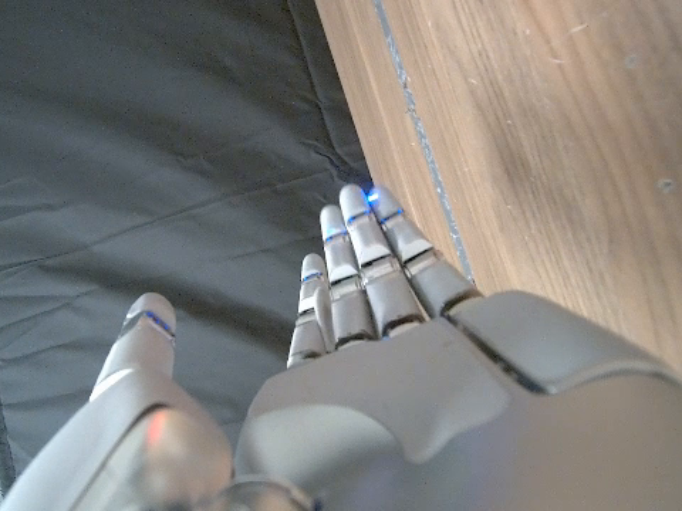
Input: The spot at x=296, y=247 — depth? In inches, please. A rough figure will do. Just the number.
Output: 24
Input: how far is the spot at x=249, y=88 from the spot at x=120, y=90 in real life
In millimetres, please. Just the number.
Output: 267
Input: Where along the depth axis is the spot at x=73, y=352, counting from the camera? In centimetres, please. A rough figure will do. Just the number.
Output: 57
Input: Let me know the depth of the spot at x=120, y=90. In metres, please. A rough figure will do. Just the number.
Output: 0.60
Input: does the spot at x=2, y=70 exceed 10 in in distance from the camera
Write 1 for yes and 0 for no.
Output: 1
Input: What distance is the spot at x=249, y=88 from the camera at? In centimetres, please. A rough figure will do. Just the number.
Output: 61
